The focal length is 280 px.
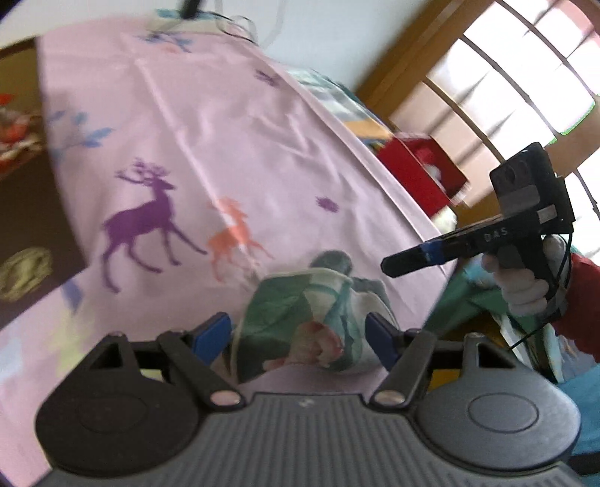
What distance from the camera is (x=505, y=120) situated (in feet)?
3.377

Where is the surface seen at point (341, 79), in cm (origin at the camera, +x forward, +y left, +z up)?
(117.1, -15.8, 81.8)

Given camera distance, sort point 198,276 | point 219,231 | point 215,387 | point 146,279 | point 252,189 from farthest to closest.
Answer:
1. point 252,189
2. point 219,231
3. point 198,276
4. point 146,279
5. point 215,387

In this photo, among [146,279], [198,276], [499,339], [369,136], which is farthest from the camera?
[499,339]

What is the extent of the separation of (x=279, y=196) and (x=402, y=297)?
0.561 ft

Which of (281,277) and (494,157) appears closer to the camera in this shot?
(281,277)

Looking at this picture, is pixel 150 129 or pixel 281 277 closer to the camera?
pixel 281 277

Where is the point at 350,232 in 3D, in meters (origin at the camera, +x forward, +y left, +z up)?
(0.305, -0.046, 0.017)

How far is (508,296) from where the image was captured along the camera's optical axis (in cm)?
22.5

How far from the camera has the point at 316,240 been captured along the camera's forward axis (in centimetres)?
27.4

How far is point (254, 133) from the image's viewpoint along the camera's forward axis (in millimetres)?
314

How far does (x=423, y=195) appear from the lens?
52.4cm

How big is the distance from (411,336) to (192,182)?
22.1cm

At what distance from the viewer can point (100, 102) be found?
0.221 meters

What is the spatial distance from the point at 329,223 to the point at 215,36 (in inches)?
19.14

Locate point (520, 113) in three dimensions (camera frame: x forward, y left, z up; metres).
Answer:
(0.962, -1.045, 0.669)

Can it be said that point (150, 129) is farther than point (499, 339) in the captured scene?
No

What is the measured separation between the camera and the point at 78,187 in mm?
171

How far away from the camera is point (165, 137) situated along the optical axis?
0.244m

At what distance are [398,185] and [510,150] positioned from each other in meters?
1.174

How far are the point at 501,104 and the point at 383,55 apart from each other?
0.656 metres

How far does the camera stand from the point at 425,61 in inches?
44.13
